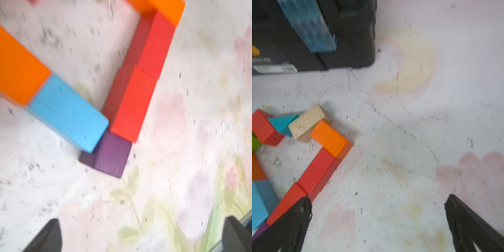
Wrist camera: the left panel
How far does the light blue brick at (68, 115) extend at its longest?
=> around 58 millimetres
